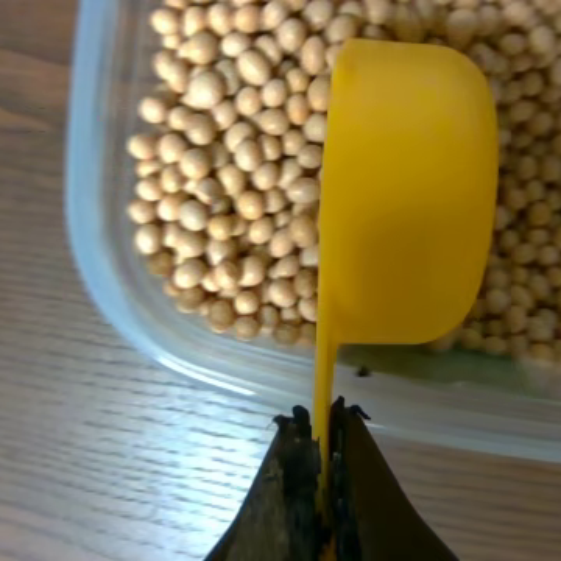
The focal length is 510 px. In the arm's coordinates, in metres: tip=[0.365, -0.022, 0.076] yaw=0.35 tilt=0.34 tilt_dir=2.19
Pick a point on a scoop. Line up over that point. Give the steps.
Scoop: pixel (405, 204)
Spot straight below the gripper: (330, 351)
Offset right in the picture ~ 0.018 m
Offset up in the picture ~ 0.049 m
Picture right, in the arm's axes = (cos(yaw), sin(yaw)) = (cos(0.35), sin(0.35)) = (0.939, 0.343)
Picture up, in the arm's axes = (-sin(yaw), cos(yaw)) = (-0.343, 0.939)
Move = offset right * picture right + offset up * picture up = 0.018 * (0.939, 0.343) + 0.049 * (-0.343, 0.939) = (0.000, 0.052) m
Target = tip + move = (0.365, -0.022) + (0.000, 0.052) = (0.365, 0.030) m
Distance to move = sqrt(0.000**2 + 0.052**2) = 0.052 m
Already lined up (within 0.02 m)? 0.052 >= 0.02, so no
